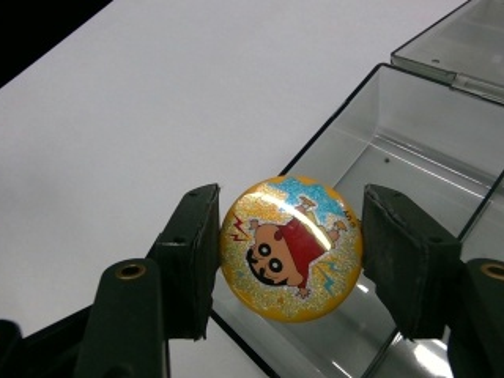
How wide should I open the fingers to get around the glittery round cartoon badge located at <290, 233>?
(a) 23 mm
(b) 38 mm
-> b
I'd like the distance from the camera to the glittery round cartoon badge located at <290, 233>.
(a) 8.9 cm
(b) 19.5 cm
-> a
